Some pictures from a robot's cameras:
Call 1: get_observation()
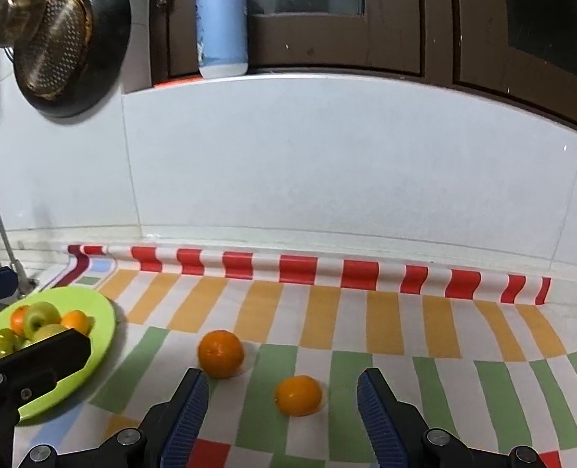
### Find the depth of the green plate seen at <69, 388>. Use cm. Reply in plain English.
Estimated at 20.6 centimetres.

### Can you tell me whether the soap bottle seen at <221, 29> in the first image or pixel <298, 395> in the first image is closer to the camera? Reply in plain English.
Pixel <298, 395> in the first image is the nearer one.

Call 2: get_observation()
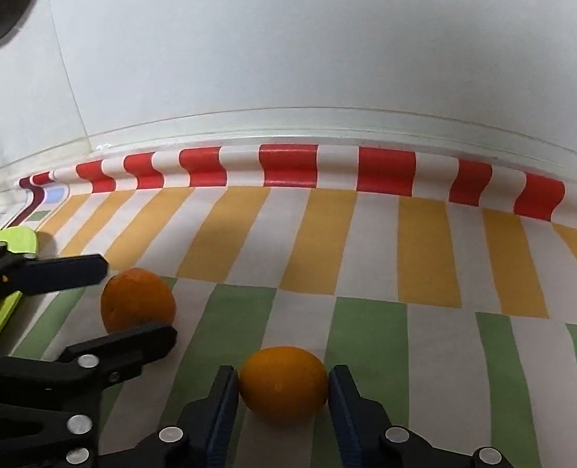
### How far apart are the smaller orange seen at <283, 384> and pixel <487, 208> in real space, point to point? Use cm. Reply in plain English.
Approximately 21.9 centimetres.

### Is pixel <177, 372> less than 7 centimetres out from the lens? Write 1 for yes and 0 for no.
0

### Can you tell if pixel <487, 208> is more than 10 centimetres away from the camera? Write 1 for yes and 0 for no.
1

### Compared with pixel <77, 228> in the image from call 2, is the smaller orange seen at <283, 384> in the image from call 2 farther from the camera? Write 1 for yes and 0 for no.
0

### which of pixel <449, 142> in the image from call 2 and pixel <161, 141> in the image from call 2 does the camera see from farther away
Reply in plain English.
Pixel <161, 141> in the image from call 2 is deeper.

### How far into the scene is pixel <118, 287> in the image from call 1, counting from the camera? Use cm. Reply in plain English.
I'd say 38.8 centimetres.

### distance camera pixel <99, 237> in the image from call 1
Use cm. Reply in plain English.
Approximately 43.9 centimetres.

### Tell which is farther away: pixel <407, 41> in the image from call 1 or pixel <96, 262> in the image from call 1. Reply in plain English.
The farther one is pixel <96, 262> in the image from call 1.

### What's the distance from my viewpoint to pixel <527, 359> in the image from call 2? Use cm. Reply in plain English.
The depth is 12.3 centimetres.

